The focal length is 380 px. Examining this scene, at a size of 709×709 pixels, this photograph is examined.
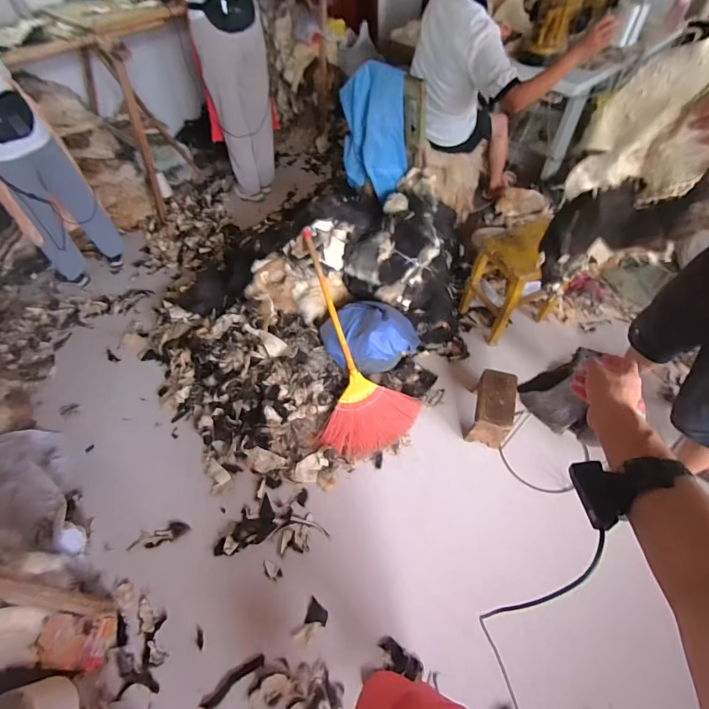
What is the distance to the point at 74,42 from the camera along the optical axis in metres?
1.556

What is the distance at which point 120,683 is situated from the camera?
1.034 meters

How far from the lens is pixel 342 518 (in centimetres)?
130.3

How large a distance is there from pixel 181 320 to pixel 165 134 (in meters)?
1.227

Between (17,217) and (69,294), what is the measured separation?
1.294ft

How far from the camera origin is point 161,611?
1140 mm

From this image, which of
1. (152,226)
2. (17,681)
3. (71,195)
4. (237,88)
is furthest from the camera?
(152,226)

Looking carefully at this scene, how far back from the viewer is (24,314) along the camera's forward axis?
5.724ft

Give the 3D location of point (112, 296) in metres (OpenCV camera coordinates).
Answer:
(-1.193, -0.281, 1.839)

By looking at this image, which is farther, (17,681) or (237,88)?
(237,88)

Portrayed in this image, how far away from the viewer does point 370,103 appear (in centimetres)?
151.9

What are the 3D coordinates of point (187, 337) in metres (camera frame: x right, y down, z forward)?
(-0.743, -0.072, 1.658)

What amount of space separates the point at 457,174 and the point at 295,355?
1.073 meters

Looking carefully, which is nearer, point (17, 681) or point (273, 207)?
point (17, 681)

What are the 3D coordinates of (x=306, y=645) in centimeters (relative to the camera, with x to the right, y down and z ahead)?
(-14.2, 86.0, 108.6)

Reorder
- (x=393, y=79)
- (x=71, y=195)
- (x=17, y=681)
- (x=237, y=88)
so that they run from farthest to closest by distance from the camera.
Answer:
1. (x=237, y=88)
2. (x=71, y=195)
3. (x=393, y=79)
4. (x=17, y=681)

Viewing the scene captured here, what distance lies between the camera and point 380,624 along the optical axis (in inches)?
43.97

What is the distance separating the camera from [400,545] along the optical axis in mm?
1249

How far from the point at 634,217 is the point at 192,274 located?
1758 millimetres

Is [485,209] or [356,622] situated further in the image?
[485,209]

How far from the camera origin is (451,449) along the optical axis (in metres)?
1.400

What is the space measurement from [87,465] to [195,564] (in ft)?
1.904

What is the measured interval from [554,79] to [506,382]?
101.5 centimetres
